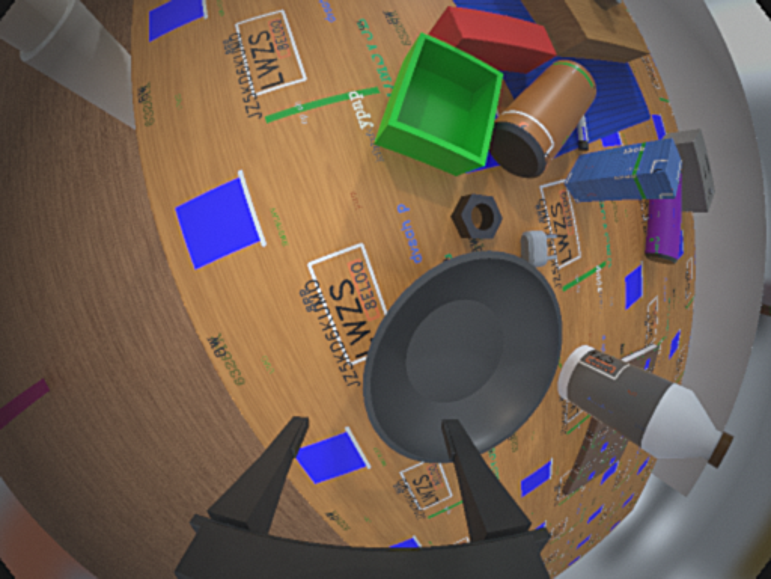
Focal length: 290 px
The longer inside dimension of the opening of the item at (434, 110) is 73 mm.
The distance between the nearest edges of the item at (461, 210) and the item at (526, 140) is 32 mm.
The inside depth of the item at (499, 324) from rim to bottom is 34 mm.
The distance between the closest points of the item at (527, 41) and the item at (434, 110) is 7 mm.
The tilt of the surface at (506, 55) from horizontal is 90 degrees.
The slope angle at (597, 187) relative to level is 90 degrees.
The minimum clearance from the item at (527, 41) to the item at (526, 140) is 6 mm.
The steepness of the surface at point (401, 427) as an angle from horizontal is 48 degrees.
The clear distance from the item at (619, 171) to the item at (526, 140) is 40 mm.
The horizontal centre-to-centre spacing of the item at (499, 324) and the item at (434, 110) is 188 mm.
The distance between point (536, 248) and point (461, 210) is 77 mm.
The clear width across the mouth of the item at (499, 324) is 156 mm.
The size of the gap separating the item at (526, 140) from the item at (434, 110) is 6 mm.
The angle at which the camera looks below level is 73 degrees.
